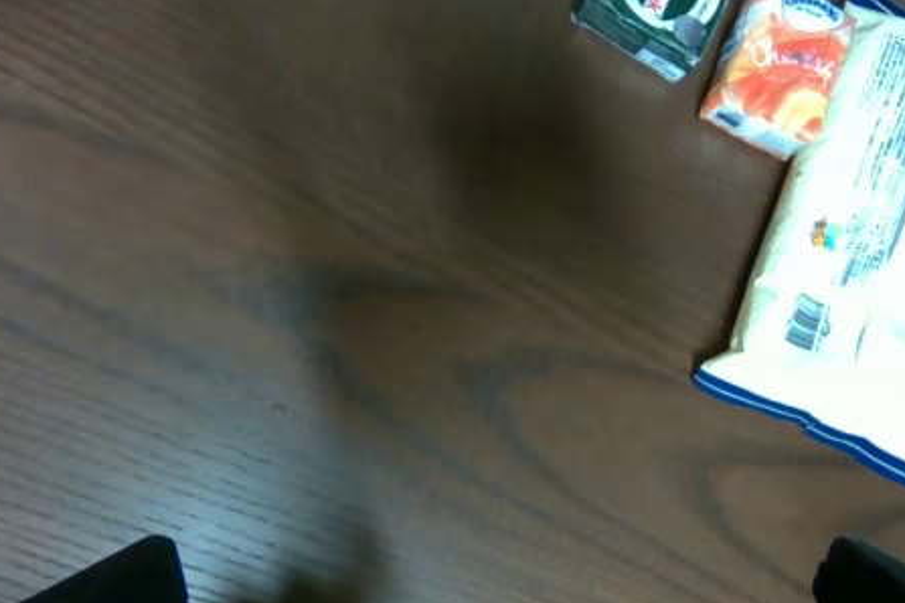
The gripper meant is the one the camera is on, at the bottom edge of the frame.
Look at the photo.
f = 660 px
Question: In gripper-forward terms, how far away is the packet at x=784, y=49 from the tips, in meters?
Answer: The packet at x=784, y=49: 0.263 meters.

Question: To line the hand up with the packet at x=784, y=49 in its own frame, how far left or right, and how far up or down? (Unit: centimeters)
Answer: You'd move 13.5 centimeters to the right and 6.2 centimeters up.

